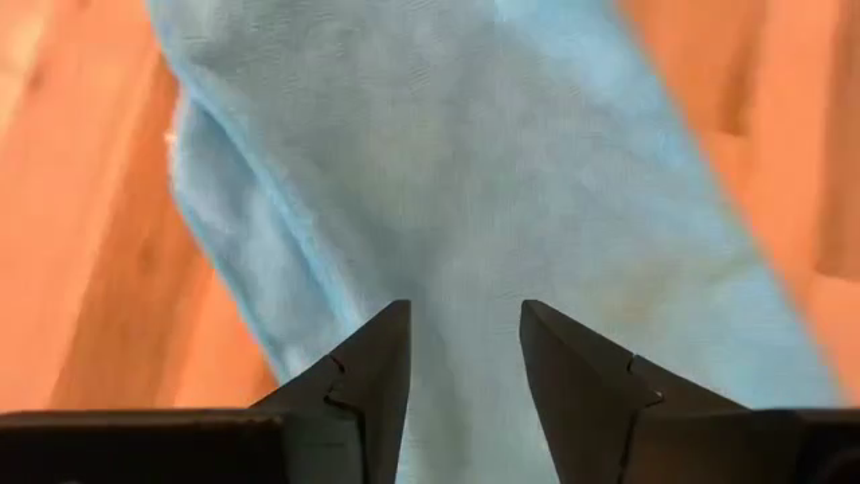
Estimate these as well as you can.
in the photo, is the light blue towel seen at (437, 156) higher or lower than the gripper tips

Higher.

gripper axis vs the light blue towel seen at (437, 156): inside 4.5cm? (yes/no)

Yes.

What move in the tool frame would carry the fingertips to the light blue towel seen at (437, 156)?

Left: 0.9cm; up: 2.7cm; forward: 9.4cm.

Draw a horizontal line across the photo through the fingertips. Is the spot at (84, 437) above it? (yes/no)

No.

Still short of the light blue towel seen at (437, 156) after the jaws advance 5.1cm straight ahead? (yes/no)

Yes.

